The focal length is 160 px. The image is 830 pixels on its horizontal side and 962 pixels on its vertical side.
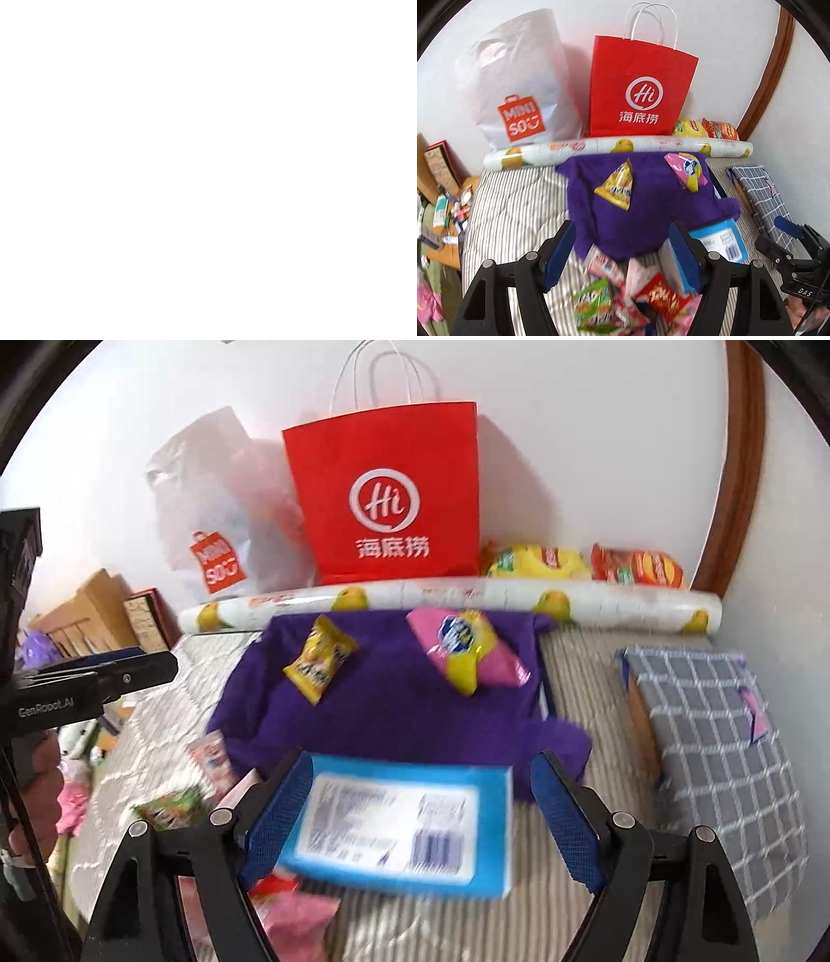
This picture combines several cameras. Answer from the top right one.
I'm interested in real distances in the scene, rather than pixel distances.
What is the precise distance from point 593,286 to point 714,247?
0.195 metres

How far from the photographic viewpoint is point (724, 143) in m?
0.460

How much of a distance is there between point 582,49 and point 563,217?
15.20 inches

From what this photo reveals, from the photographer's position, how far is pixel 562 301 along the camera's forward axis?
173 millimetres

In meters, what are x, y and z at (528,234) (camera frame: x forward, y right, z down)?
(0.238, -0.170, 0.116)

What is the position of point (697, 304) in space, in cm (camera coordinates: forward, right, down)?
(15.4, 10.8, 19.1)

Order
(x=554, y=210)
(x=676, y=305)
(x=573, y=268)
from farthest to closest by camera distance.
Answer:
(x=554, y=210)
(x=573, y=268)
(x=676, y=305)

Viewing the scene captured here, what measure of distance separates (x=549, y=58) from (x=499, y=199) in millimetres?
290

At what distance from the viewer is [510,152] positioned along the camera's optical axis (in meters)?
0.294

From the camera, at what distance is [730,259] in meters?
0.198

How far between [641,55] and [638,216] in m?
0.315

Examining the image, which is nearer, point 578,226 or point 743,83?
point 578,226

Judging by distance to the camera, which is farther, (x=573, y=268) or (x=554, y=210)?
(x=554, y=210)

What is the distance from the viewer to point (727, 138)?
1.778ft

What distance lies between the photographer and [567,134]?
35.7 cm

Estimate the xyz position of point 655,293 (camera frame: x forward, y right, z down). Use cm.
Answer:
(17.1, 4.3, 16.7)

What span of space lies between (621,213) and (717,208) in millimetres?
223

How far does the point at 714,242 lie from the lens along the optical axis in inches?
8.60

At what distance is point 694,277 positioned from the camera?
64 mm

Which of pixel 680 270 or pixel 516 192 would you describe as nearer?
pixel 680 270

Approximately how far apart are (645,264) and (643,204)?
4.76 inches

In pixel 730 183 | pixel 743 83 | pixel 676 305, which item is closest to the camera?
pixel 676 305

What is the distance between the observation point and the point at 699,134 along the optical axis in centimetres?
49.1
